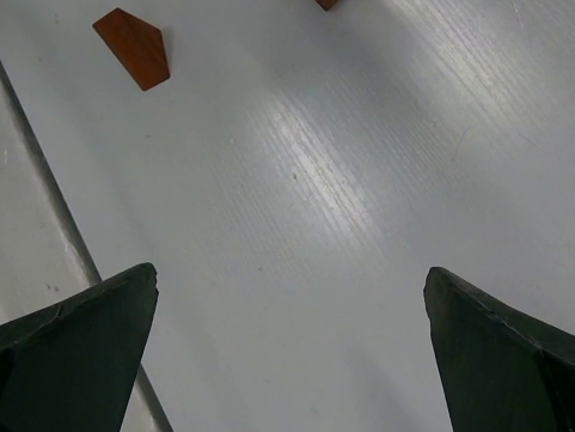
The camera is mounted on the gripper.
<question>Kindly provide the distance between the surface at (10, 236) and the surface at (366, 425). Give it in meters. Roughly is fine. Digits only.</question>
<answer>0.37</answer>
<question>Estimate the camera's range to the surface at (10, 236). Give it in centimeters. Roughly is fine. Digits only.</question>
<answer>46</answer>
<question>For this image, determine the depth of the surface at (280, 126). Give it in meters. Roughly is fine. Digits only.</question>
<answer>0.32</answer>
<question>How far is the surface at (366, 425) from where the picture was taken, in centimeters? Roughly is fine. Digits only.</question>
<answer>29</answer>
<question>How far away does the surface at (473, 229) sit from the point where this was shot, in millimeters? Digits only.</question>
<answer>260</answer>
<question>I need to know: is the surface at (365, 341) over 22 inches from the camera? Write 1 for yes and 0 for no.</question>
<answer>0</answer>
